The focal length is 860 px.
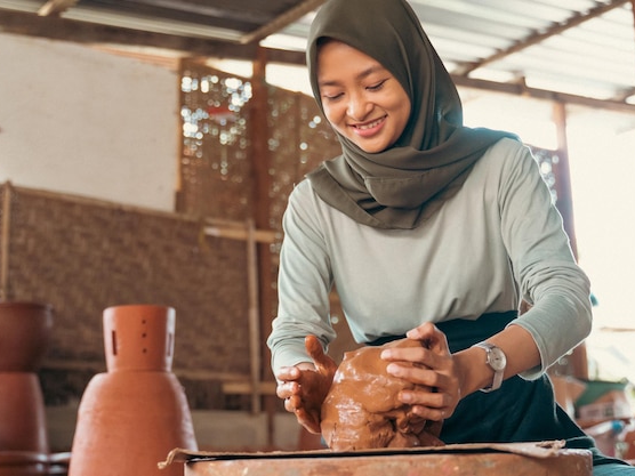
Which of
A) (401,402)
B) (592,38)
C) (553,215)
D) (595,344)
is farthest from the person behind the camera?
(595,344)

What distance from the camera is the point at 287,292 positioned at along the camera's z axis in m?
1.93

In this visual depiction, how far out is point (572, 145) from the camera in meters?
8.47

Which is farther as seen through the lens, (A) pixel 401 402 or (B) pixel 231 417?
(B) pixel 231 417

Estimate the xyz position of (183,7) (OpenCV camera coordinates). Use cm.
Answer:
(-83, -143, 532)

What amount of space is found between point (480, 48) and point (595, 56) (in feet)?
2.96

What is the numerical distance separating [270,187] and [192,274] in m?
0.83

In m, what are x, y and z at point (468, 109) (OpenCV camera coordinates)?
(1.24, -1.06, 7.05)

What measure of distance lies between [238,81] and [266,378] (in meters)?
2.00

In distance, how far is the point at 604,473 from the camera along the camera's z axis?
4.98ft

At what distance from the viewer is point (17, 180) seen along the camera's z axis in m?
4.94

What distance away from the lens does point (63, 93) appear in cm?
518

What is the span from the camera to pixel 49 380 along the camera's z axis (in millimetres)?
4879

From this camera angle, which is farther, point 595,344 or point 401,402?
point 595,344

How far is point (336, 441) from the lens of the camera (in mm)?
1455

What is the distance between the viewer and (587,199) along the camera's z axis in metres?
8.31

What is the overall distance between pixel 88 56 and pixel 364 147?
386cm

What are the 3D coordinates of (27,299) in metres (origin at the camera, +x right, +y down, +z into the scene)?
(-1.63, 0.35, 4.82)

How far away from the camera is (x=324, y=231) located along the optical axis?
194cm

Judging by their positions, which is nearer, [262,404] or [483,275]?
[483,275]

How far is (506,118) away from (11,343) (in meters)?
4.68

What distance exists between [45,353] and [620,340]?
5.48 m

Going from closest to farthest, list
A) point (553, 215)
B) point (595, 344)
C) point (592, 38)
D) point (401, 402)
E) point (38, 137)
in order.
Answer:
point (401, 402)
point (553, 215)
point (38, 137)
point (592, 38)
point (595, 344)
